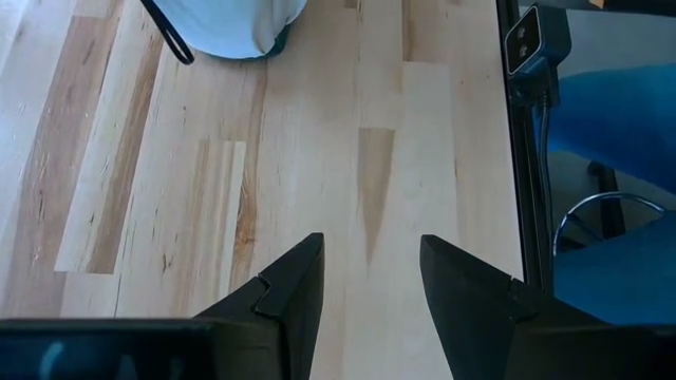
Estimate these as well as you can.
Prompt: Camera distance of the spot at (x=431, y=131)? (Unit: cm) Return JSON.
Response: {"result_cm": 30.0}

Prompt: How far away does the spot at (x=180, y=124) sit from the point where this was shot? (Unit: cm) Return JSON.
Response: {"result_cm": 29.4}

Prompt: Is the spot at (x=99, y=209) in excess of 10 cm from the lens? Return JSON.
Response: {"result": true}

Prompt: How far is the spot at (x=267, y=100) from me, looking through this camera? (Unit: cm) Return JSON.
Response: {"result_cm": 30.2}

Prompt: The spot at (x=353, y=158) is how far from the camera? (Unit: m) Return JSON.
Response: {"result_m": 0.291}

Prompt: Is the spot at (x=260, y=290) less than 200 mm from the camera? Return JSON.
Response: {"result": true}

